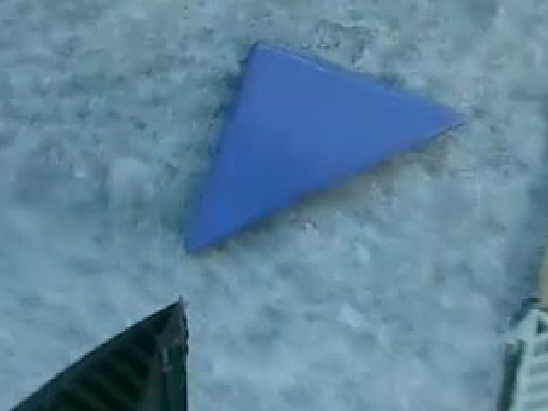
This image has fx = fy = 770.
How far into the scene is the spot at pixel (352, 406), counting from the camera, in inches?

6.9in

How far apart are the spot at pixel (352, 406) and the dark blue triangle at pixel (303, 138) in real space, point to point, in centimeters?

6.3cm

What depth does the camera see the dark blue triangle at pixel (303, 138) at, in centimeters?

16.0cm

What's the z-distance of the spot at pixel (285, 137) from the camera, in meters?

0.160m

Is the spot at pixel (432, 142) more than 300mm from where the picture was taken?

No

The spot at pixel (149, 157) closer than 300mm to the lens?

Yes

